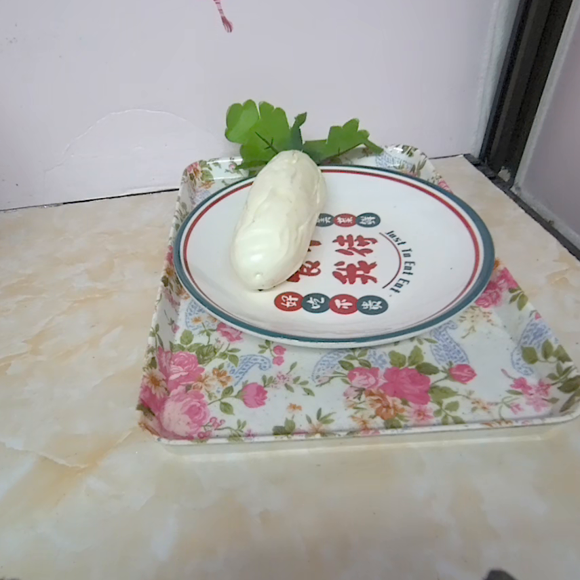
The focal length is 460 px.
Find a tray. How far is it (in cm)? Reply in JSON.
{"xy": [486, 375], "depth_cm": 24.2}
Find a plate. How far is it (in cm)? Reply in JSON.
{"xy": [395, 268], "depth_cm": 30.0}
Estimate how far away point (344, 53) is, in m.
0.44
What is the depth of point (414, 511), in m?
0.20
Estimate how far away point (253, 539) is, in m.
0.19
